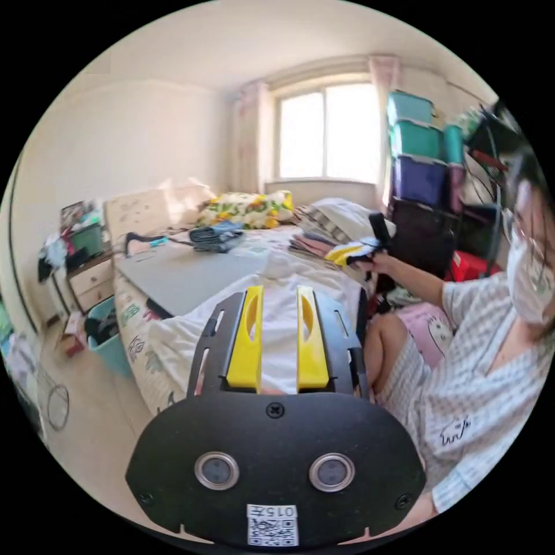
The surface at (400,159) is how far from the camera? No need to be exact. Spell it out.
Ninety-seven centimetres
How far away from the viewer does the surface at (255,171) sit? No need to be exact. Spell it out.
Two hundred forty-four centimetres
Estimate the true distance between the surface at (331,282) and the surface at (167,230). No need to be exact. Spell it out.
Two hundred thirty-five centimetres
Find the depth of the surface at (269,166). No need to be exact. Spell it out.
Two hundred fifty-two centimetres
